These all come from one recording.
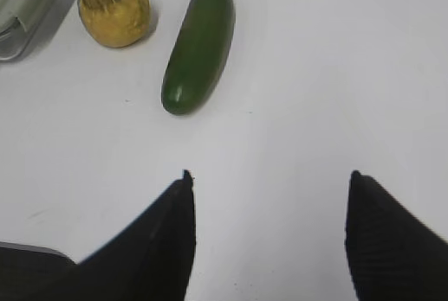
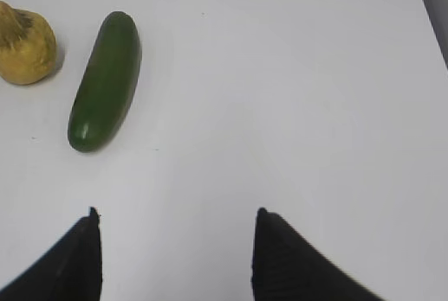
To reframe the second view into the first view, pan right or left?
left
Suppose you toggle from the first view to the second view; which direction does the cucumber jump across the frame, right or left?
left
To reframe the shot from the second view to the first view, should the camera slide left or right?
left
